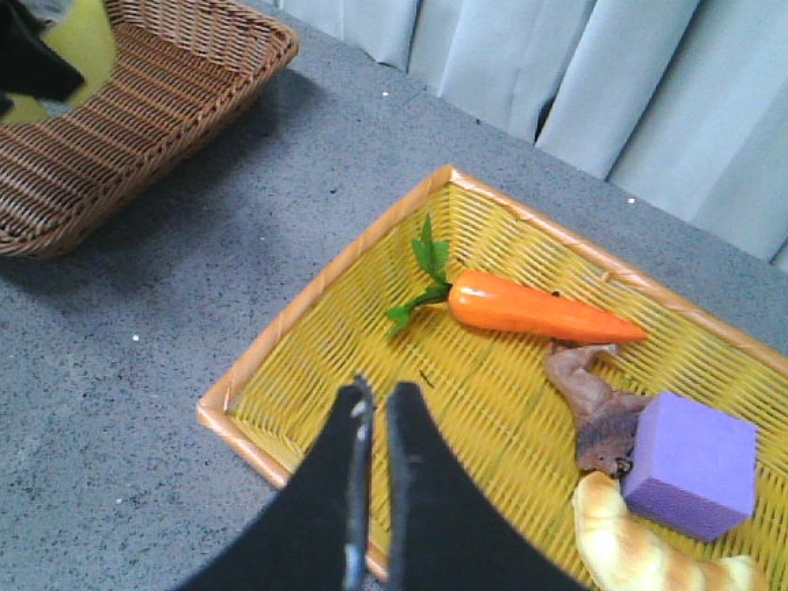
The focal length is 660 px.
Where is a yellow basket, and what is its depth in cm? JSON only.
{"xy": [502, 420], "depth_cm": 46.5}
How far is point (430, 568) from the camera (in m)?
0.064
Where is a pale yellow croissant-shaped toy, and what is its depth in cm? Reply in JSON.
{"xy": [628, 557], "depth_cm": 38.0}
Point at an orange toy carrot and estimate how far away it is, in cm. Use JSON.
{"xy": [487, 301], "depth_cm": 48.1}
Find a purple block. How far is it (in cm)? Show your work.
Location: (690, 481)
Edge pixels: (674, 527), (715, 409)
Apparent size = √((715 - 674)² + (527 - 409)²) = 125 px
Real size ≈ 7.7 cm
Depth = focal length · real size / apparent size = 660 · 7.7 / 125 = 40.7 cm
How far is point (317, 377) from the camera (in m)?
0.449
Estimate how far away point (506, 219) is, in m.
0.521
